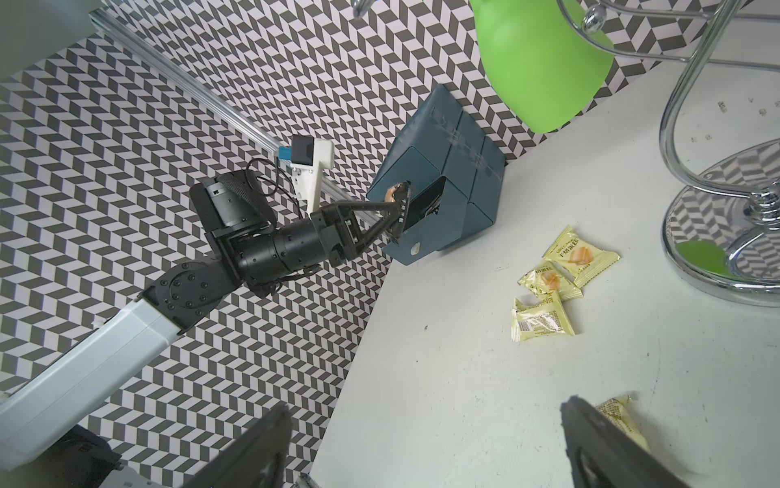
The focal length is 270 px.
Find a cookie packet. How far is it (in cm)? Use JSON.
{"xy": [583, 260], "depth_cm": 33.0}
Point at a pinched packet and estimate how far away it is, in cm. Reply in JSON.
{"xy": [542, 280], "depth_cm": 35.1}
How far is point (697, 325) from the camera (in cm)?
22.9
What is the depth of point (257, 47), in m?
0.632
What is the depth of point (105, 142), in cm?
65.4
